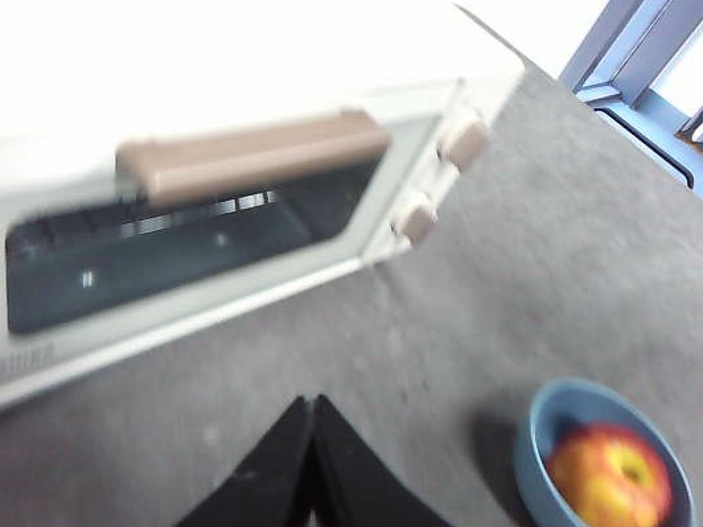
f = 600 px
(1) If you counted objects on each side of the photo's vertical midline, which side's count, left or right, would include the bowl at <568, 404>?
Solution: right
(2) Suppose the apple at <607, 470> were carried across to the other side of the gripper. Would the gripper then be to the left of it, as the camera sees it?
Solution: no
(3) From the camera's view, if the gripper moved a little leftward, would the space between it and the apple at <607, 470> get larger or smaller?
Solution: larger
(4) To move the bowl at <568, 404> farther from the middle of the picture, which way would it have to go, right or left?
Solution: right
